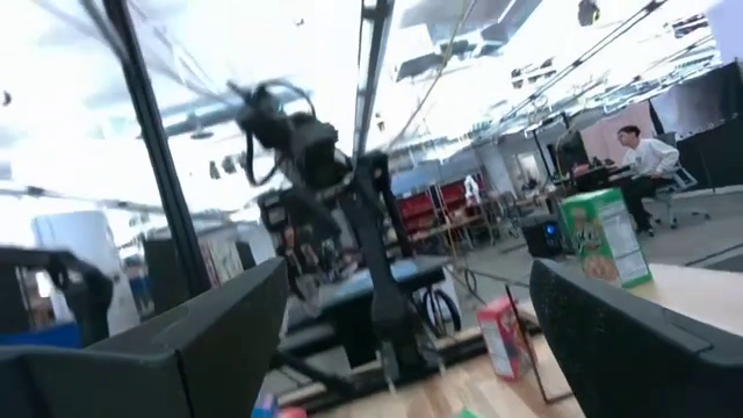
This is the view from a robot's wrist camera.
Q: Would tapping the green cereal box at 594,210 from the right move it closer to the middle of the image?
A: yes
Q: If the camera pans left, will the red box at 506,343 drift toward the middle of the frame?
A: no
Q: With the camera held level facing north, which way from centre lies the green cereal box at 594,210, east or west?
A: east
